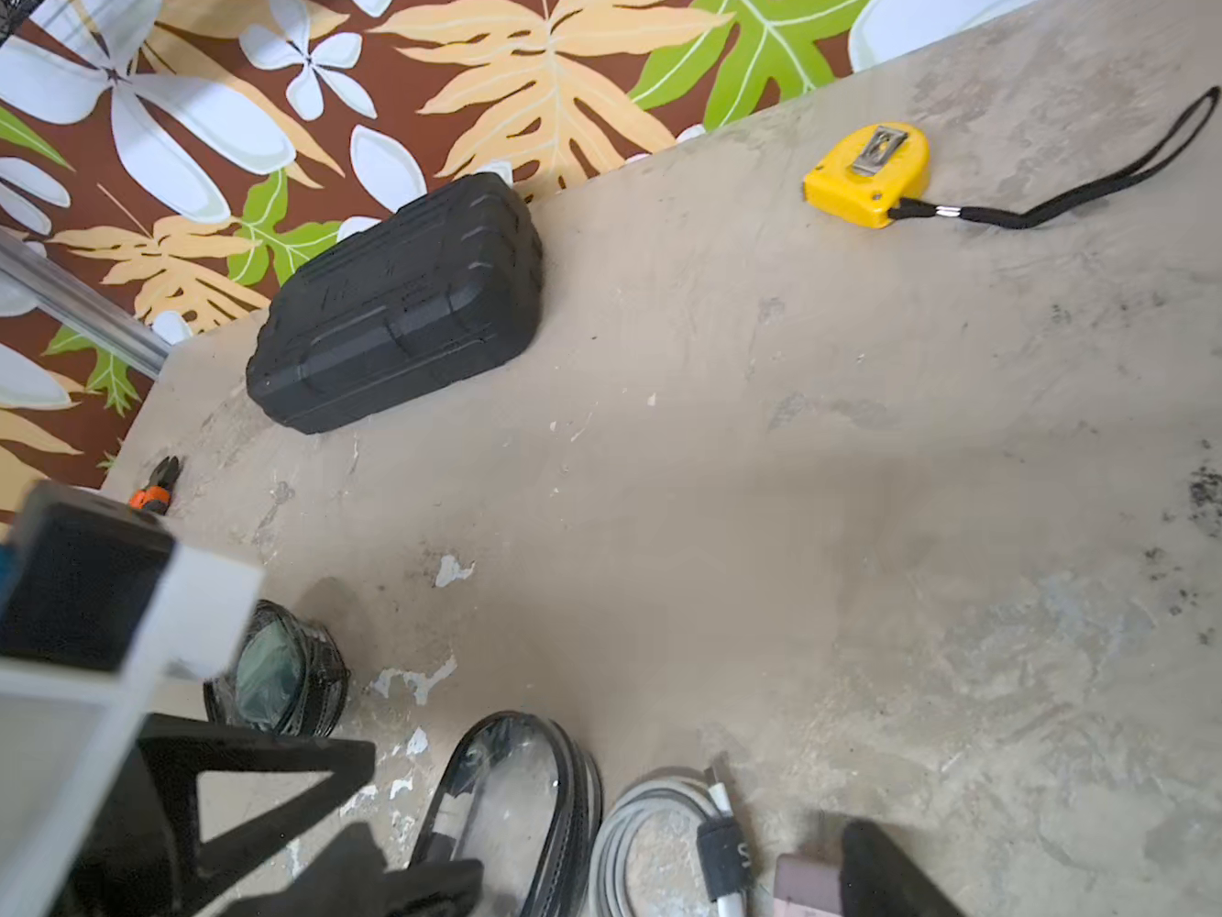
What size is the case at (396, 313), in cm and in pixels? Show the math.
Real size ≈ 25.2 cm
Edges: (249, 389), (539, 240)
Size in the image = √((539 - 249)² + (389 - 240)²) = 326 px
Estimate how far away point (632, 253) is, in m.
0.45
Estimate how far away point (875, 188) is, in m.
0.34
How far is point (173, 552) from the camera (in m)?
0.14
